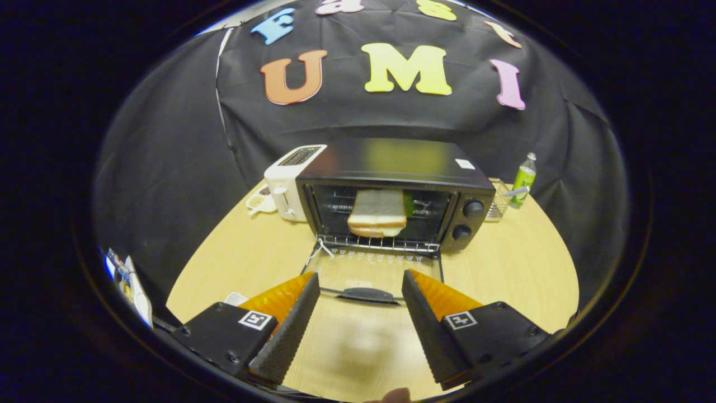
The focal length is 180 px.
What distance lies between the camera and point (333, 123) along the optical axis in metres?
0.645

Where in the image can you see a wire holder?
(498, 204)

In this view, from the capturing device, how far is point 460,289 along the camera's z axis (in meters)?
0.264

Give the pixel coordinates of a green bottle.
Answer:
(523, 181)

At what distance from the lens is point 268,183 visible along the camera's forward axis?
372 millimetres

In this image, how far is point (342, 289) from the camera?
28.7 centimetres

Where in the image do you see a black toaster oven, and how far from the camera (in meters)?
(391,168), 0.286 meters

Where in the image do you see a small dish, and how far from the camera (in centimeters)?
(258,199), 52.2 centimeters

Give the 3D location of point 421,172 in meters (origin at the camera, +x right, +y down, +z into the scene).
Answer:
(0.092, -0.057, 0.270)

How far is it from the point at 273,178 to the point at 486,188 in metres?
0.410

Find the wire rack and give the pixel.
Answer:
(380, 244)

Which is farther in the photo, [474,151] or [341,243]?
[474,151]

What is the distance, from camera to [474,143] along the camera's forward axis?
611 mm

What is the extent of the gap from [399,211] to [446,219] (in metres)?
0.086

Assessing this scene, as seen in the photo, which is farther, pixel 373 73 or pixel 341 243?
pixel 373 73

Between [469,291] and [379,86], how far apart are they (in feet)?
2.547

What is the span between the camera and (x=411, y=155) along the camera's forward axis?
0.330 m

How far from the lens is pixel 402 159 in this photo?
315 millimetres

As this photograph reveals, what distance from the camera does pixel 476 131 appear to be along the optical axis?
57.7cm

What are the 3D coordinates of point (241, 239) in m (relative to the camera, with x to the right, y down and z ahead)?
(-0.316, 0.107, 0.383)

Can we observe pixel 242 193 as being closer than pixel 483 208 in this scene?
No

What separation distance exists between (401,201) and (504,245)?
1.008 feet

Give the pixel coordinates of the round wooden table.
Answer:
[514,269]
